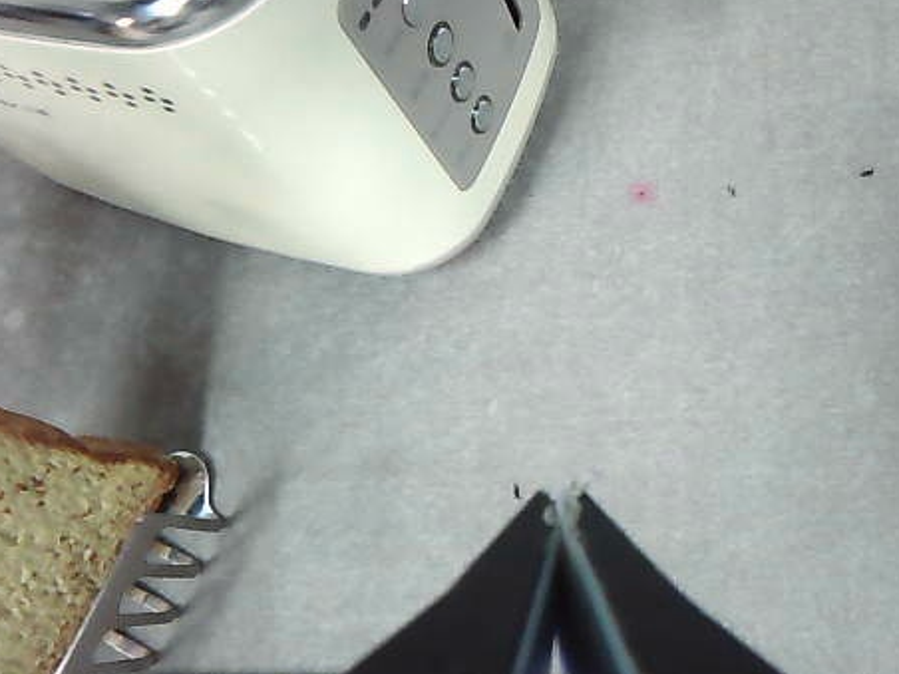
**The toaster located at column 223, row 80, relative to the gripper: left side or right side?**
Left

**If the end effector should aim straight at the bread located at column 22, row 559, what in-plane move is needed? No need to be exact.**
Left 7 inches and down 4 inches

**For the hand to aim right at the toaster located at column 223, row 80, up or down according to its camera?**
Up

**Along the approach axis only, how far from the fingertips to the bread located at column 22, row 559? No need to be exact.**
6 inches

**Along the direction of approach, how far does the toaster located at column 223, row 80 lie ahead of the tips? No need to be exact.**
5 inches

